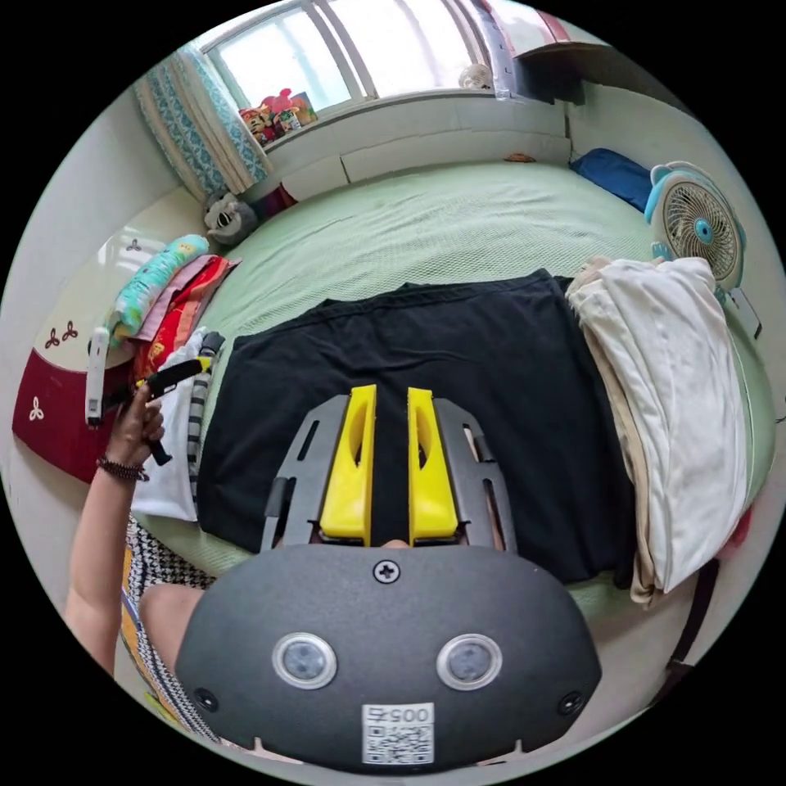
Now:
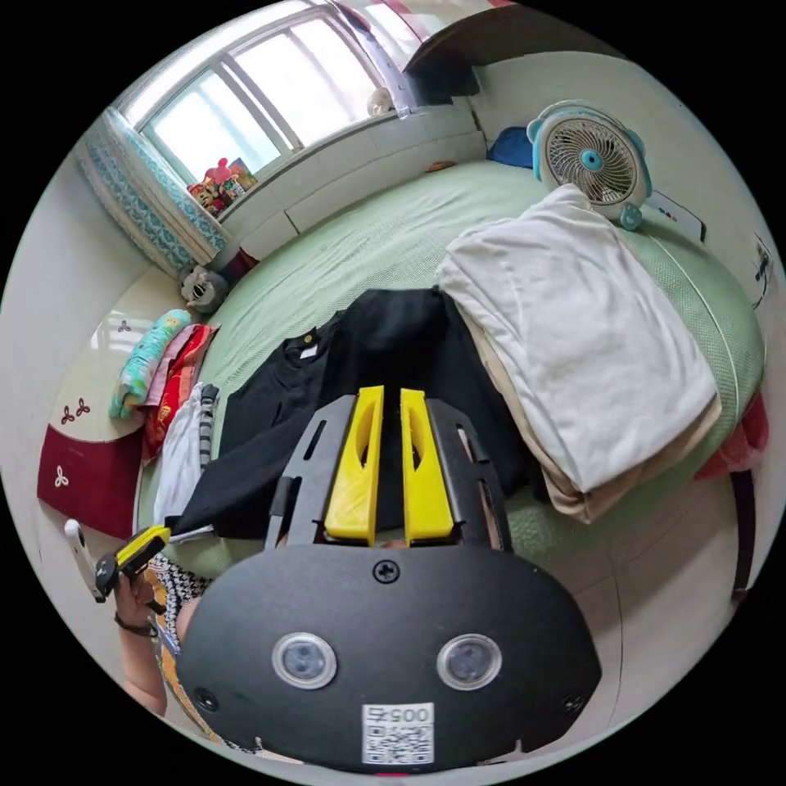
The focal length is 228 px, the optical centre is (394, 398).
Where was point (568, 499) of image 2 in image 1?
[643, 592]
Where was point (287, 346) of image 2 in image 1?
[329, 308]
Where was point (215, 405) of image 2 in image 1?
[217, 359]
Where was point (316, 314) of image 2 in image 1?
[373, 278]
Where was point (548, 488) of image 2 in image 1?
[634, 580]
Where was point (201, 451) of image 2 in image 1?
[191, 417]
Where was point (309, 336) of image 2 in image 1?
[363, 303]
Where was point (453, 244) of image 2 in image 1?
[609, 271]
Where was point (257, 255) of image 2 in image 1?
[297, 194]
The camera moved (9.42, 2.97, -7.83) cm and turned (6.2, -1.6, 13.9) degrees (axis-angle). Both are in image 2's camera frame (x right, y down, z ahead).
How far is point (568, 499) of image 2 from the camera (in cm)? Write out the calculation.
Match in image 1: (643, 592)
Lens distortion: too large to triangulate
Depth by eye ≈ 11.9 cm
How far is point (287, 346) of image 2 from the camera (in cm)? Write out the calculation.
Match in image 1: (329, 308)
Lens distortion: too large to triangulate
Depth by eye ≈ 41.2 cm
